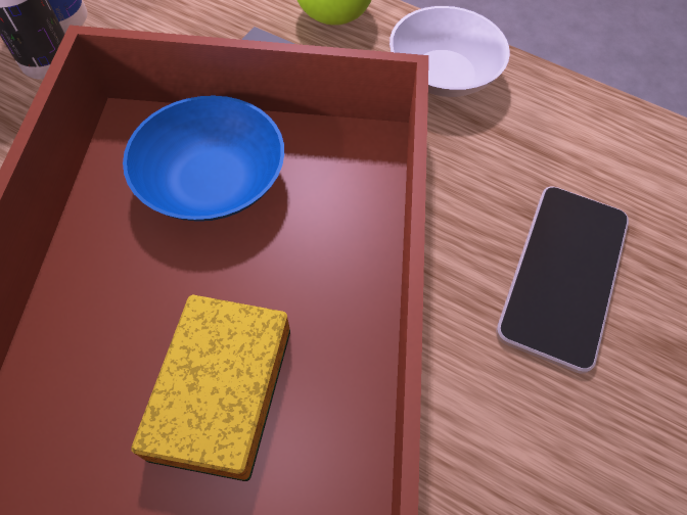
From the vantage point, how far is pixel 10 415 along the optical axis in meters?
0.41

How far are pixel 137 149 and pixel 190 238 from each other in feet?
0.29

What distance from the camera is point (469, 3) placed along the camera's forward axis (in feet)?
6.24

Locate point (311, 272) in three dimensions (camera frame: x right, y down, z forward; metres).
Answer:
(-0.025, 0.012, 0.467)

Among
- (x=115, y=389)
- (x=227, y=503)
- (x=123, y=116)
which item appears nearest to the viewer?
(x=227, y=503)

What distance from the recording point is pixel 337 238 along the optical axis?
0.48 metres

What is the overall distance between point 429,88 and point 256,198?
0.20 m

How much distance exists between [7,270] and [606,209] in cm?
47.0

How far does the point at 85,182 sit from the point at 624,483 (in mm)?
480

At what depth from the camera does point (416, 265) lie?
388 mm

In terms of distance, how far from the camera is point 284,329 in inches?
16.32

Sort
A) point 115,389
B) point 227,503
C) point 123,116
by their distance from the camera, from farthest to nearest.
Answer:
point 123,116
point 115,389
point 227,503

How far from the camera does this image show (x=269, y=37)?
0.60 meters

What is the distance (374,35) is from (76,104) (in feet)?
0.97

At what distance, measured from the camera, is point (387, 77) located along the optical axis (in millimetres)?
500

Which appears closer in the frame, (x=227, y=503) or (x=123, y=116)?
(x=227, y=503)

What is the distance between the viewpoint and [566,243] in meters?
0.47

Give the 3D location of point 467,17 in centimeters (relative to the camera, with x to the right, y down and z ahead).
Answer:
(12.5, -24.0, 57.9)

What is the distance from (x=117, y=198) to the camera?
1.646 feet

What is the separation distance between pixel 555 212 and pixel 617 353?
128 mm

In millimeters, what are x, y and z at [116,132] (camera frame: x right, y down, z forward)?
(-203, -112, 538)
